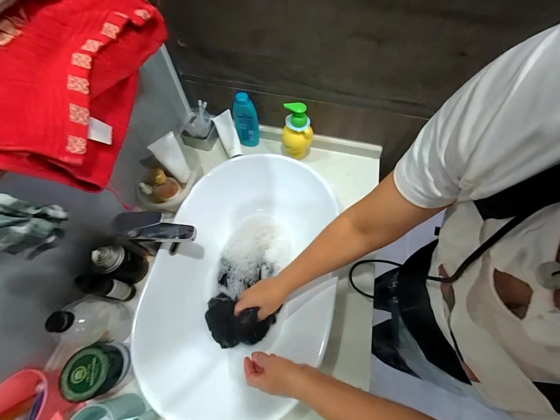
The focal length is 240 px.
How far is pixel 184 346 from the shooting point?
497 mm

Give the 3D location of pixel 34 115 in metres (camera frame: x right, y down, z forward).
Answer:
(-0.260, -0.100, 0.252)

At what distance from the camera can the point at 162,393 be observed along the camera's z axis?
41.5 centimetres

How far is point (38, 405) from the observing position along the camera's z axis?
0.365 m

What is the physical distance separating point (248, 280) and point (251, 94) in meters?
0.496

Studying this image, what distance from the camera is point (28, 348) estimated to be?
0.401m

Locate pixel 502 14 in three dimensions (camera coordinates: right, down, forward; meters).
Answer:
(0.363, -0.319, 0.388)

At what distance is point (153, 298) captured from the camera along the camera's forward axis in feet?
1.726

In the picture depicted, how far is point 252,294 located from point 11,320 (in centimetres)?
38.7

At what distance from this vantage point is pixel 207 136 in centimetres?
71.0

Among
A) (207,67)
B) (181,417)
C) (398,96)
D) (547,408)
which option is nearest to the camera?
(547,408)

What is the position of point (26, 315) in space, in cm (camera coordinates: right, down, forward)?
(-41.8, 17.4, 39.3)

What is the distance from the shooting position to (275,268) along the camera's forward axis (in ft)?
2.015

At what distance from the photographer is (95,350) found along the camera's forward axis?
394 mm

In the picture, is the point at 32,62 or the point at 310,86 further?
the point at 310,86

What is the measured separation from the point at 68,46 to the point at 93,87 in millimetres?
63

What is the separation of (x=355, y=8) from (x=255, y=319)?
64.4 centimetres

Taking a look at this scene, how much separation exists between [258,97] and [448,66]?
43.3cm

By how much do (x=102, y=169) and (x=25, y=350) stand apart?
357 millimetres

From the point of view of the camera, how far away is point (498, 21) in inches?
15.62

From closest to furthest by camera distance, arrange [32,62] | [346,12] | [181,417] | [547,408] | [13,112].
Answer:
[547,408] < [13,112] < [32,62] < [181,417] < [346,12]

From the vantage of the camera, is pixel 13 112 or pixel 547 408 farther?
pixel 13 112
